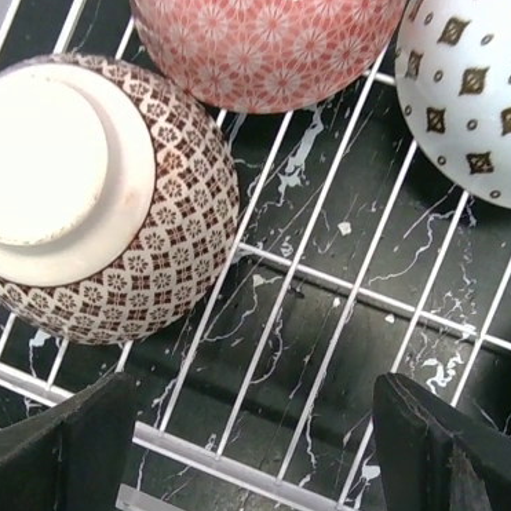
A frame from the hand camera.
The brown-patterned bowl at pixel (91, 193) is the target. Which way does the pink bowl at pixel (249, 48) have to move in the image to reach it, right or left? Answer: left
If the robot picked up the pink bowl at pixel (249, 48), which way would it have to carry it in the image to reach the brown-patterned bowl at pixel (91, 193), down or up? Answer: down
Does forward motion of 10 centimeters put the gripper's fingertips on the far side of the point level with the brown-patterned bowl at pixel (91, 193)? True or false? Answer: true
